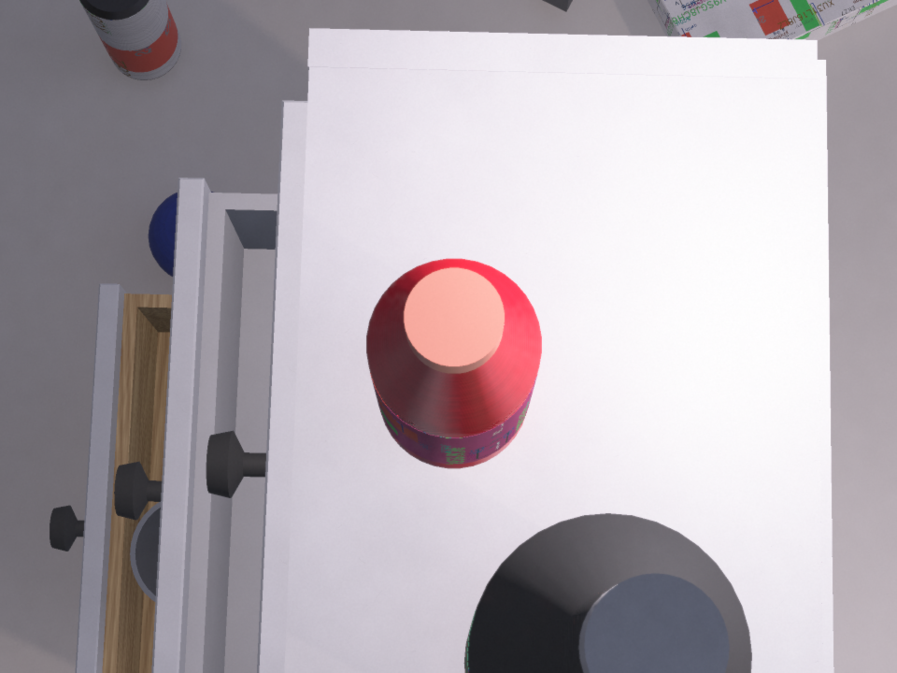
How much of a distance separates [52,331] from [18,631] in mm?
213

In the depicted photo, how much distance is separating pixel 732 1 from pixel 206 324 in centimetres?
61.6

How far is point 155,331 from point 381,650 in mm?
536

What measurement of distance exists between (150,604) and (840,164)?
1.925 ft

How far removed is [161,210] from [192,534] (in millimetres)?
484

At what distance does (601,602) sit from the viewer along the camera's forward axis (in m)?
0.386

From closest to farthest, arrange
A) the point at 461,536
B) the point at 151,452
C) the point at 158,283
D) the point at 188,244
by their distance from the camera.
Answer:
1. the point at 461,536
2. the point at 188,244
3. the point at 151,452
4. the point at 158,283

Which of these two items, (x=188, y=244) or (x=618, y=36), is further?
(x=188, y=244)

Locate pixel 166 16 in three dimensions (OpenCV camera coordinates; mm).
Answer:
(-196, -223, 1295)

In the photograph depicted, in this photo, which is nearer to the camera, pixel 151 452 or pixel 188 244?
pixel 188 244

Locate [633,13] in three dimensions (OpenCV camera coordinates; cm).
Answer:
(13.6, -23.8, 137.2)

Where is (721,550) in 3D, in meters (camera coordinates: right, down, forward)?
(0.101, 0.079, 0.688)

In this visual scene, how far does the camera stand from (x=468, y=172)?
0.715 m

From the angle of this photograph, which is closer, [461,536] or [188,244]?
[461,536]

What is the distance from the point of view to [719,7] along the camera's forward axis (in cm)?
133.6

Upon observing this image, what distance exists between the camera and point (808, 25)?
1.333 metres

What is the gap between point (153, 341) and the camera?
46.16 inches

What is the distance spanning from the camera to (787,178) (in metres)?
0.714

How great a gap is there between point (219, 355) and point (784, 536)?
0.297m

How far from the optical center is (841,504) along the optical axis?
1.305 metres

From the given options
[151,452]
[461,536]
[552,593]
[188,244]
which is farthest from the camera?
[151,452]

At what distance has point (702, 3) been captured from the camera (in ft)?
4.384

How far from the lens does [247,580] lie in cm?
92.1
